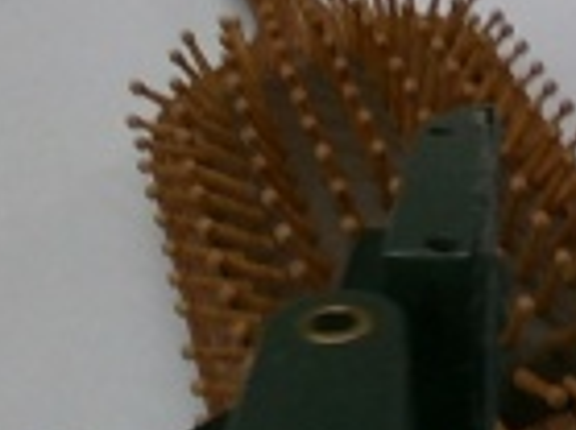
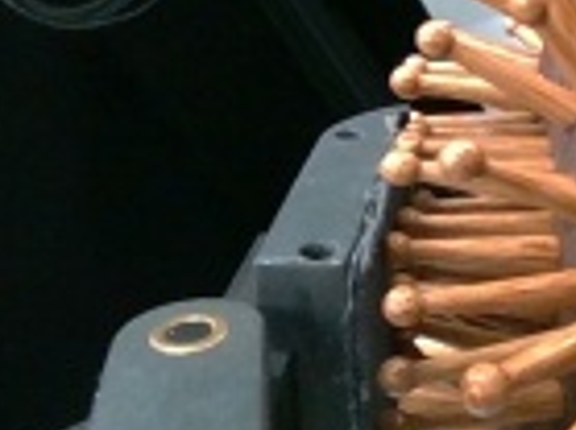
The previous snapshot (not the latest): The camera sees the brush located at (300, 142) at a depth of 199 mm.
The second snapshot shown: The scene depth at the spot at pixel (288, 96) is 1536 mm.
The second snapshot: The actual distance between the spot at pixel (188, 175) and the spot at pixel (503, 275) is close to 1401 mm.
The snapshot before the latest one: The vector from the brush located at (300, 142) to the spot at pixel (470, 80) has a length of 39 mm.
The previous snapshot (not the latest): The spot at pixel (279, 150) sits 198 mm from the camera.
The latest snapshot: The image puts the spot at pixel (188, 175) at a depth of 1483 mm.
